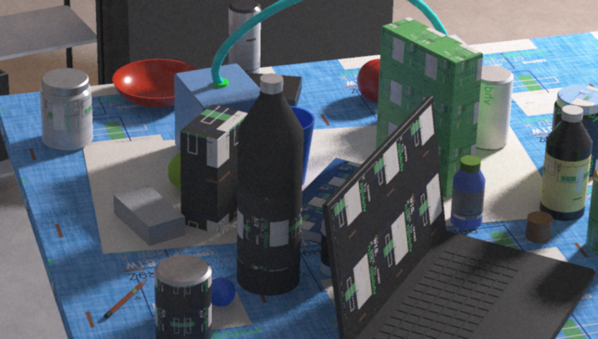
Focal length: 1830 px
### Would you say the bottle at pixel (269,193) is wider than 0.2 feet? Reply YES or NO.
YES

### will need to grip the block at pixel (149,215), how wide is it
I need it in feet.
About 0.2 feet, judging by the image.

